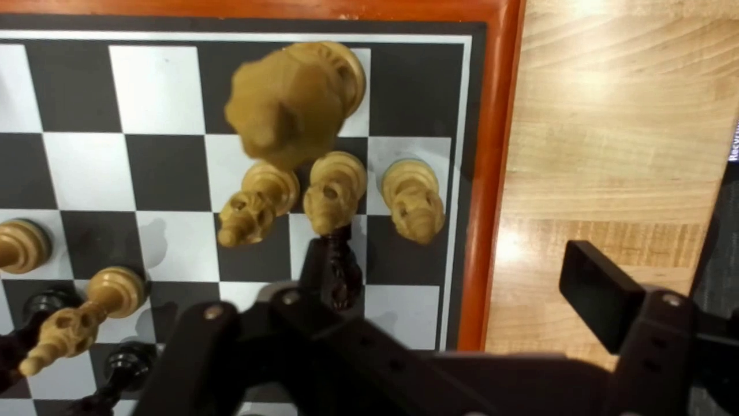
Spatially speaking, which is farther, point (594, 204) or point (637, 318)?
point (594, 204)

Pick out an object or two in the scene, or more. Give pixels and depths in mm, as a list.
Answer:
- tabletop (600, 144): 226 mm
- white square (400, 323): 237 mm
- chessboard (92, 173): 216 mm

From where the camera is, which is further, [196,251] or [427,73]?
[196,251]

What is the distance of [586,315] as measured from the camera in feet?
0.47

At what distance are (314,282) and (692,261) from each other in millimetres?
236

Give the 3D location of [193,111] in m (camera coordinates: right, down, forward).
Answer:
(-0.086, -0.047, 0.205)

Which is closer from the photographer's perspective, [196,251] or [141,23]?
[141,23]

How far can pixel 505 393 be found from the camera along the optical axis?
0.275ft

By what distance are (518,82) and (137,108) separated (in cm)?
18.9

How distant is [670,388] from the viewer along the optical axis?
0.253 feet

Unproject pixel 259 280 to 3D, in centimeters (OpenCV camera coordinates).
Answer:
(-6.1, 3.9, 23.2)

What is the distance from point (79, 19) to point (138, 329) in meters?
0.16

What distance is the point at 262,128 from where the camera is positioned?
84mm

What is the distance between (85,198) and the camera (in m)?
0.22

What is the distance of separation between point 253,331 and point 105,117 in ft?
0.52

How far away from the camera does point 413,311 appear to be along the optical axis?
0.23m

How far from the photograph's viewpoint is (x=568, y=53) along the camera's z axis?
21.2 centimetres

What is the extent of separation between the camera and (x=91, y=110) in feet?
0.68
